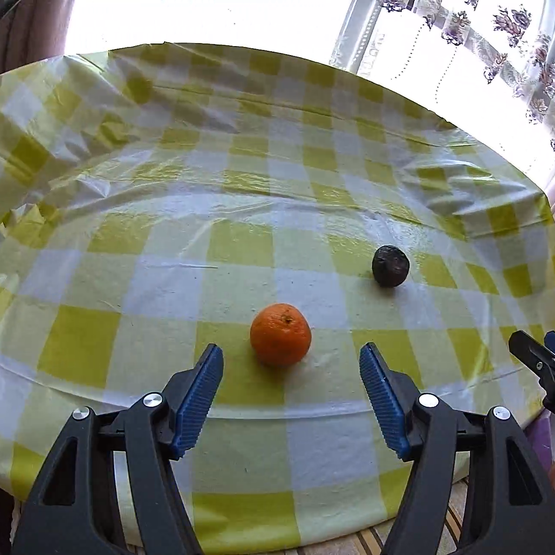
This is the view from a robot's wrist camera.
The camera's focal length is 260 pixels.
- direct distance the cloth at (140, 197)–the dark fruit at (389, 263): 260 millimetres
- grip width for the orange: 36 millimetres
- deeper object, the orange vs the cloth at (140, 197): the cloth
